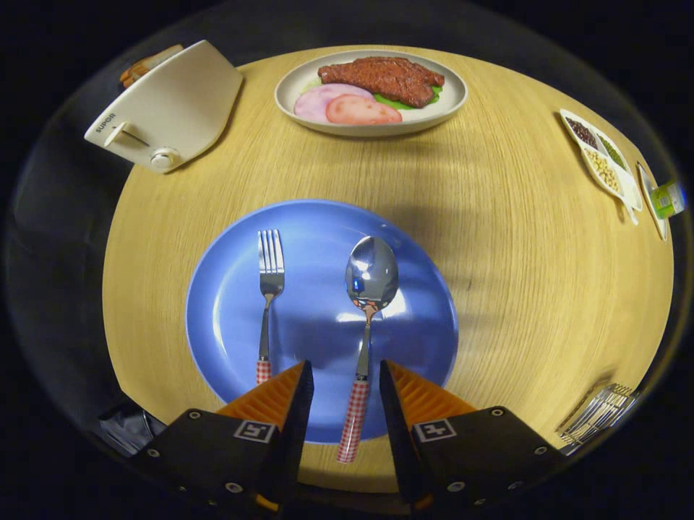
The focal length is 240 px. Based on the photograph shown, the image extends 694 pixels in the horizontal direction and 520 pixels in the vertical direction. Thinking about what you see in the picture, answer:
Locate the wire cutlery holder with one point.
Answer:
[601, 414]

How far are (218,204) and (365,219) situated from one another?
160 mm

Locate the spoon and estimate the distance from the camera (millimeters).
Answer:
(370,308), 155 millimeters

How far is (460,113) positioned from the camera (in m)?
0.183

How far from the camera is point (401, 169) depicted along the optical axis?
183 mm

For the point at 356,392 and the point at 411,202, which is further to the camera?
the point at 411,202

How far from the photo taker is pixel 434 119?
0.510 ft

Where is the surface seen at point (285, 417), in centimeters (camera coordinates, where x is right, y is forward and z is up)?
(-2.6, 7.5, -7.5)

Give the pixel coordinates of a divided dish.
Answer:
(601, 162)

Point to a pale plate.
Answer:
(450, 107)

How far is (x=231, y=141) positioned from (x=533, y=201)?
32.9cm

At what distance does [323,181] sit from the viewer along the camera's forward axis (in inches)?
7.64

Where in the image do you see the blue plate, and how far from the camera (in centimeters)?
(218, 318), 18.1 centimeters

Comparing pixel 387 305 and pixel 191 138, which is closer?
pixel 387 305

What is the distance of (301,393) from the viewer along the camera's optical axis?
10.3 centimetres

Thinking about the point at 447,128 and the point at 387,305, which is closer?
the point at 387,305

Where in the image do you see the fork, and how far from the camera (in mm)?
(269,289), 176 mm

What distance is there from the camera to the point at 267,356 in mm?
155

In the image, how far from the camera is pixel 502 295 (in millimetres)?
154

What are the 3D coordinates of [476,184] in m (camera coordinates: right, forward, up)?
(0.110, 0.170, 0.075)

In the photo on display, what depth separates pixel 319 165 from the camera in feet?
0.648

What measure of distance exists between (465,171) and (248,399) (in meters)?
0.239

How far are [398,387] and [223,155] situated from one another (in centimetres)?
30.2
